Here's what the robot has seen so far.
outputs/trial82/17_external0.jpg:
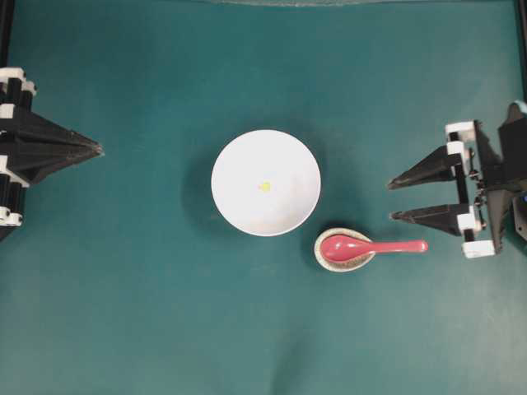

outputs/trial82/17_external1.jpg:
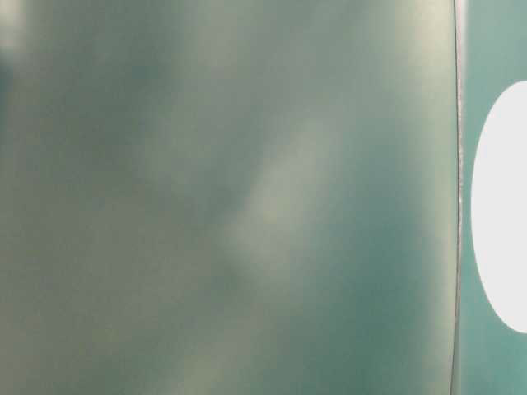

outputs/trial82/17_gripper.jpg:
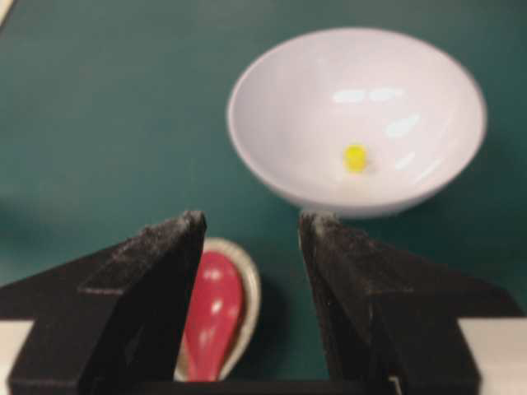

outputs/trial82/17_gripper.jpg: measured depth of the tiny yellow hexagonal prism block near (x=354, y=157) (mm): 358
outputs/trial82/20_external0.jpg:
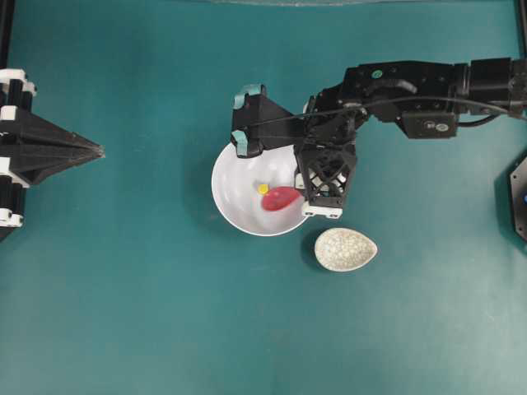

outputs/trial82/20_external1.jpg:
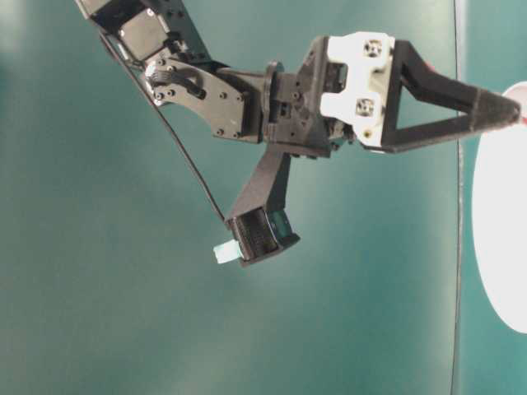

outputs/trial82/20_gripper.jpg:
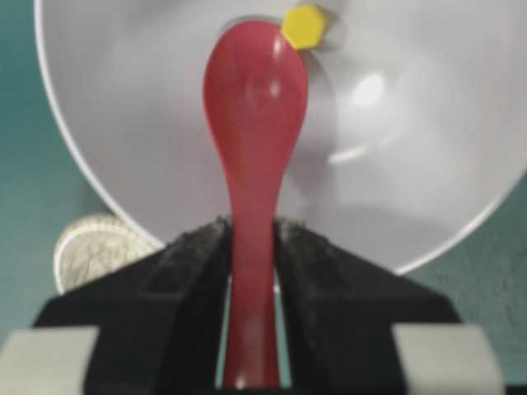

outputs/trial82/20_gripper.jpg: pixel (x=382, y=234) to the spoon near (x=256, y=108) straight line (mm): 59
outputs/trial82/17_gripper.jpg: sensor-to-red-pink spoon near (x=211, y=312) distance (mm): 298
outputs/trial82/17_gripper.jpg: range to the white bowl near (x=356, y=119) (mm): 388
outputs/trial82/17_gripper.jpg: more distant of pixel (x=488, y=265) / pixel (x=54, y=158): pixel (x=54, y=158)
